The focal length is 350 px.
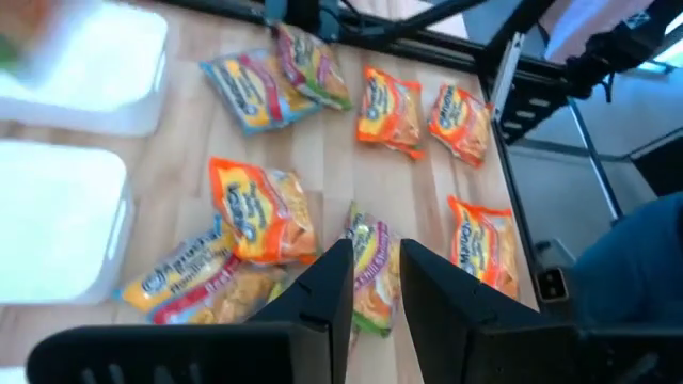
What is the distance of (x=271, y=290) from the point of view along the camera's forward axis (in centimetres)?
36.4

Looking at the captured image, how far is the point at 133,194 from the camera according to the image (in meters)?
0.404

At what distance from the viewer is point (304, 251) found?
39.2 centimetres

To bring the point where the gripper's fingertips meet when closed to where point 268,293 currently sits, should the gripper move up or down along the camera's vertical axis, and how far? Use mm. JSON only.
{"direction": "down", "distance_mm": 85}

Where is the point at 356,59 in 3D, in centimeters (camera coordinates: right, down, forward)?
(2.2, -24.1, 61.1)

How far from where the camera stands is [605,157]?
6.425 feet

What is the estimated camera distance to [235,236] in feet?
1.197

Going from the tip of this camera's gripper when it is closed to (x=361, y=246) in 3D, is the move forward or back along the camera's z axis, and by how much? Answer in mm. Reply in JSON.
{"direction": "forward", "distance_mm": 304}

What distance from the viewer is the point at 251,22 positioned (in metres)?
0.575

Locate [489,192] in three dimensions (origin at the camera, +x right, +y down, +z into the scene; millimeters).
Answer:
(236, -4, 561)

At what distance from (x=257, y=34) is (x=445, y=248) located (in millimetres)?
452

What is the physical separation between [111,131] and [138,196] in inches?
3.73

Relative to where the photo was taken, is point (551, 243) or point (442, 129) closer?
point (442, 129)

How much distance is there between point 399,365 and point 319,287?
1.269 ft

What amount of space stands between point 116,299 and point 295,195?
0.215 metres

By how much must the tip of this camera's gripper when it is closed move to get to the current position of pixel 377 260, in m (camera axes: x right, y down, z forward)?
(0.029, 0.059, 0.300)

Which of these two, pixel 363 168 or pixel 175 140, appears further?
pixel 363 168

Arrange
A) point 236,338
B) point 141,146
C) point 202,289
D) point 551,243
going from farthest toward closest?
1. point 551,243
2. point 141,146
3. point 202,289
4. point 236,338

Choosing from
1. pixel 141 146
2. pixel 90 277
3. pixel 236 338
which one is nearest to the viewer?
pixel 236 338

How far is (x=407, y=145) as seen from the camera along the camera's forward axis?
531 mm

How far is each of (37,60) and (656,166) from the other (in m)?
2.469

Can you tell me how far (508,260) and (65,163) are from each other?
0.530 metres

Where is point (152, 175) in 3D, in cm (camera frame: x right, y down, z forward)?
(-23.4, -2.4, 41.9)

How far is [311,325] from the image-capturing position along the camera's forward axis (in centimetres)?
5.7

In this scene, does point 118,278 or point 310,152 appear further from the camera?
point 310,152

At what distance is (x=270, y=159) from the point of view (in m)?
0.474

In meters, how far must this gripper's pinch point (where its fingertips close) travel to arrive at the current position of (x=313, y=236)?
0.296
